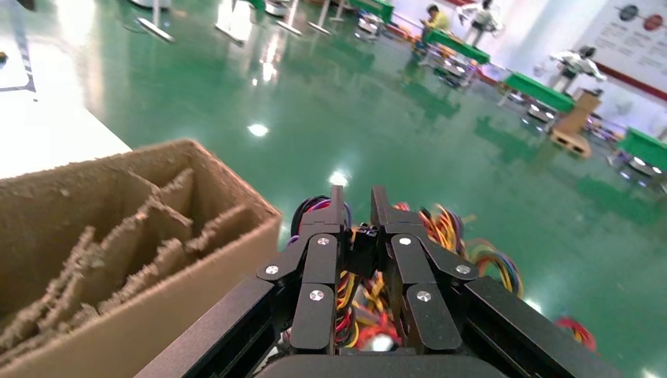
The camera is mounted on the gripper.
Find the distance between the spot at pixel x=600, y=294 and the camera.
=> Approximately 2627 mm.
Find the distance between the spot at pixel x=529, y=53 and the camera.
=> Approximately 6481 mm.
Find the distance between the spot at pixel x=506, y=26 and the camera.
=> Approximately 6508 mm.
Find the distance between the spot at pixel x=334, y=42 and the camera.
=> Approximately 5548 mm.
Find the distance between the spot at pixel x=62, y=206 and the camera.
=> Approximately 525 mm.
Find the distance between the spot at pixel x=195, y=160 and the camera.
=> Approximately 667 mm.
